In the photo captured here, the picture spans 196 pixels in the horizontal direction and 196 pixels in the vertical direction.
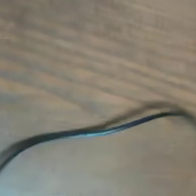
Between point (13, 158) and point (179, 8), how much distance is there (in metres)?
0.217

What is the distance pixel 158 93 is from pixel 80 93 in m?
0.079

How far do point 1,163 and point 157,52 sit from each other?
0.179m

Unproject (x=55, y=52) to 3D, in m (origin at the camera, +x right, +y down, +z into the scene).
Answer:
(-0.038, -0.041, 0.332)

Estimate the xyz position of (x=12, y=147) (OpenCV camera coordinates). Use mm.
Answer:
(-74, 42, 316)

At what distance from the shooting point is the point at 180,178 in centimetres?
36.8

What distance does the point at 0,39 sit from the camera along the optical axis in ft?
1.037

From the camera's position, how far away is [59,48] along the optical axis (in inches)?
13.10

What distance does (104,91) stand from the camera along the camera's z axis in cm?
34.6

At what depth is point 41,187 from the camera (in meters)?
0.323

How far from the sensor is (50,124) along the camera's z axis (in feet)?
1.075

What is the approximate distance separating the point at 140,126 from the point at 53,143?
0.086 metres

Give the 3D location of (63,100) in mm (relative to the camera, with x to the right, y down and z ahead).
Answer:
(-31, 2, 332)

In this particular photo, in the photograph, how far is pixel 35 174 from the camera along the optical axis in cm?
32.1

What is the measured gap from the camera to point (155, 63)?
1.194 feet

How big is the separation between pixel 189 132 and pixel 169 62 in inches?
2.86

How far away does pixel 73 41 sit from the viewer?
337 mm
